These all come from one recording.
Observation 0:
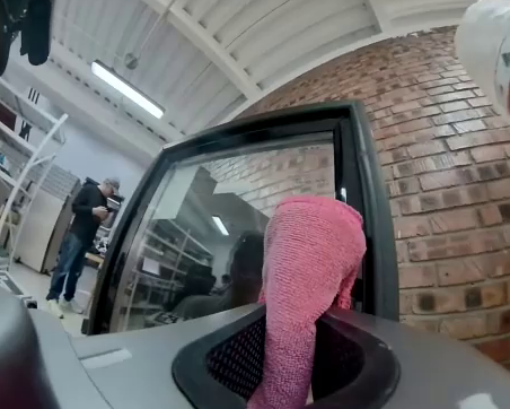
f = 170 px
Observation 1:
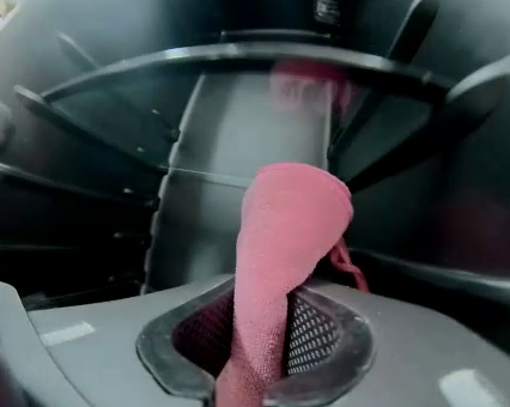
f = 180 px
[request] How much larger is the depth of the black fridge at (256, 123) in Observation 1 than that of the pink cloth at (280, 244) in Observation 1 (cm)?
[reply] 23 cm
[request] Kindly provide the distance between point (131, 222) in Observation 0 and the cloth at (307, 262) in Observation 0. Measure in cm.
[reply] 31 cm
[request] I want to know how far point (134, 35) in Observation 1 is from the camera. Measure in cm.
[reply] 17 cm
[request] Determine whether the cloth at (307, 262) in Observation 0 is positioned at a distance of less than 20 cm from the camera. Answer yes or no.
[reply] yes
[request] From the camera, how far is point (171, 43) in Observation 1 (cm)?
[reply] 23 cm
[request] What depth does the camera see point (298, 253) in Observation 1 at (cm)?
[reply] 9 cm
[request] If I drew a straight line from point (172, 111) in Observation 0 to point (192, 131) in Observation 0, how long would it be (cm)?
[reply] 46 cm
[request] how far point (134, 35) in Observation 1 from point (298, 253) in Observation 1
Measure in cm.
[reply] 33 cm
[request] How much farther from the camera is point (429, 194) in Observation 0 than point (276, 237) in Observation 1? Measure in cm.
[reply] 21 cm
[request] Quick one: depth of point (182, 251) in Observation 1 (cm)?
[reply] 30 cm
